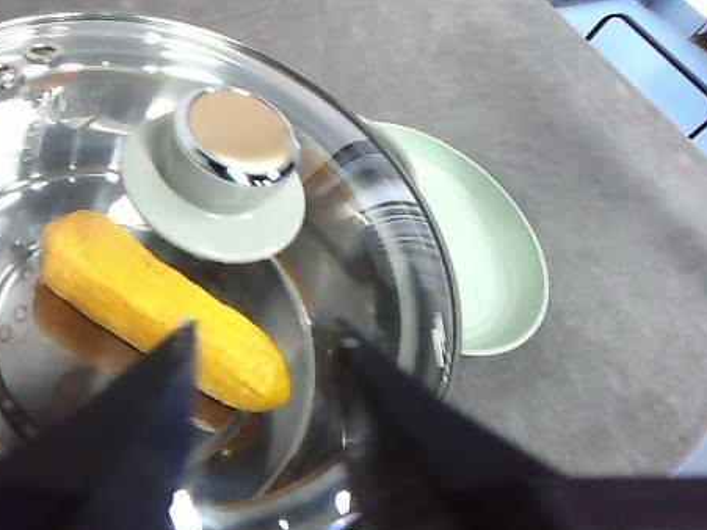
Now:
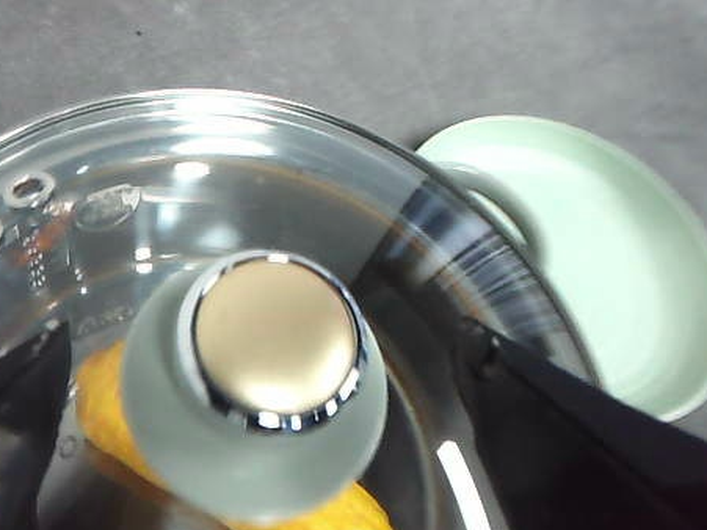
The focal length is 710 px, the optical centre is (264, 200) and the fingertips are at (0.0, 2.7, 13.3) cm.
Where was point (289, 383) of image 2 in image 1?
[246, 158]
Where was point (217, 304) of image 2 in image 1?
[202, 107]
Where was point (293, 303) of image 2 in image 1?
[251, 119]
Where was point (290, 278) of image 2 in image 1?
[249, 106]
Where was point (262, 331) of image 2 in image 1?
[231, 129]
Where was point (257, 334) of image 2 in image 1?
[227, 131]
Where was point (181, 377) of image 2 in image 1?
[176, 148]
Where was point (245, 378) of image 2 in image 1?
[218, 150]
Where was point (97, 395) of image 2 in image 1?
[63, 241]
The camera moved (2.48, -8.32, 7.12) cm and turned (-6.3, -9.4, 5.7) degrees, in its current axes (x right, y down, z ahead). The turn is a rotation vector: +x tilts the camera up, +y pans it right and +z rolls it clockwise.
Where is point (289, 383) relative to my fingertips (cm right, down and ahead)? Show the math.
Same point in image 1: (246, 158)
Lens distortion: small
With the camera's turn undone = (246, 158) rotated by (6.3, 9.4, -5.7) degrees = (355, 74)
Disparity in y = 74 − 383 = -309 px
Pixels from centre = 74 − 200 = -126 px
Depth = (focal length × move down − pixels from centre × move ahead) / disparity = (710 × (-8.32) − (-126) × 7.12) / (-309) = (-5907.2 − (-897.12)) / (-309) = -5010.08 / (-309) = 16.2 cm
Right of the camera = (x − centre x) × depth / focal length = (289 − 264) × 16.2 / 710 = 0.6 cm
Down from the camera = (y − centre y) × depth / focal length = (383 − 200) × 16.2 / 710 = 4.2 cm
Offset = (right, down, depth) − fingertips = (0.6, 4.2, 16.2) − (0.0, 2.7, 13.3) = (0.6, 1.5, 2.9) cm
Would closing now pinch that exact spot? no
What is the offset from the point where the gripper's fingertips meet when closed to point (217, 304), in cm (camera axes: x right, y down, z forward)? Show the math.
Same point in image 1: (202, 107)
Lens distortion: small
With the camera's turn undone = (202, 107) rotated by (6.3, 9.4, -5.7) degrees = (306, 27)
Disparity in y = 27 − 304 = -277 px
Pixels from centre = 27 − 200 = -173 px
Depth = (focal length × move down − pixels from centre × move ahead) / disparity = (710 × (-8.32) − (-173) × 7.12) / (-277) = (-5907.2 − (-1231.76)) / (-277) = -4675.44 / (-277) = 16.9 cm
Right of the camera = (x − centre x) × depth / focal length = (217 − 264) × 16.9 / 710 = -1.1 cm
Down from the camera = (y − centre y) × depth / focal length = (304 − 200) × 16.9 / 710 = 2.5 cm
Offset = (right, down, depth) − fingertips = (-1.1, 2.5, 16.9) − (0.0, 2.7, 13.3) = (-1.1, -0.2, 3.6) cm
Would closing now pinch that exact spot? no
